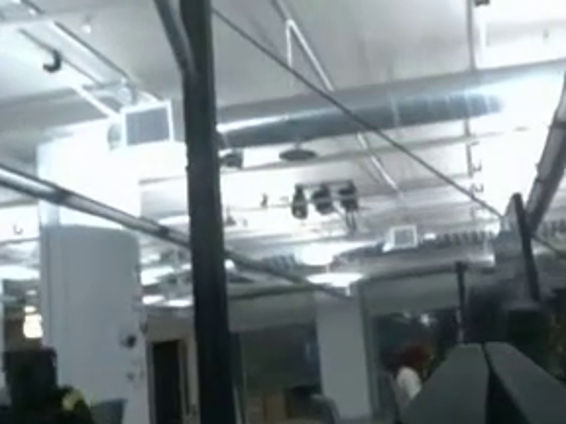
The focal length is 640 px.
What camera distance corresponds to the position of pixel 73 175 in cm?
415.1

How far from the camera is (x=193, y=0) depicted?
0.973 m

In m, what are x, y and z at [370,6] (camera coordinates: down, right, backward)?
(-0.975, 0.424, -3.086)

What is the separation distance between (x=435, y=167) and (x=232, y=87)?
159.9 cm

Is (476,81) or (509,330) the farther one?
(476,81)

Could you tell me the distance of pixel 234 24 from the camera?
3180mm

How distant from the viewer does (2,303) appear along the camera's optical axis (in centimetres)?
549.7

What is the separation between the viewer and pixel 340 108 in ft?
11.692

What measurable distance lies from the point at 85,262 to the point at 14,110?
926mm

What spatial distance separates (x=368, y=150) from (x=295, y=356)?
5.137 ft

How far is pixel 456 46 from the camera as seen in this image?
3.354m

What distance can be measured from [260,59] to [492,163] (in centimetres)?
197.2

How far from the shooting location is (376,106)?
3.534 meters

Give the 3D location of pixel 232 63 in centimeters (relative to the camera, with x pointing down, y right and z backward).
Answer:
(-76.3, -23.6, -349.8)

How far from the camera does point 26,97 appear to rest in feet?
12.819

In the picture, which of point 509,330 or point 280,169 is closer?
point 509,330

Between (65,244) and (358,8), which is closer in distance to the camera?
(358,8)

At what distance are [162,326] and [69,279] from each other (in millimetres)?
708

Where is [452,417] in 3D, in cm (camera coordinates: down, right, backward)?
(2.4, 2.0, -7.2)

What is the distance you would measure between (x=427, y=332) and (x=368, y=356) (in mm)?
457

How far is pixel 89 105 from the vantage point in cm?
398.1

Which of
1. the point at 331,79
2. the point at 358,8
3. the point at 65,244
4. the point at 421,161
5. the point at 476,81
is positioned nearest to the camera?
the point at 358,8

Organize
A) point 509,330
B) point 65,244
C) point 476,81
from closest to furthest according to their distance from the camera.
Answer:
point 509,330 < point 476,81 < point 65,244
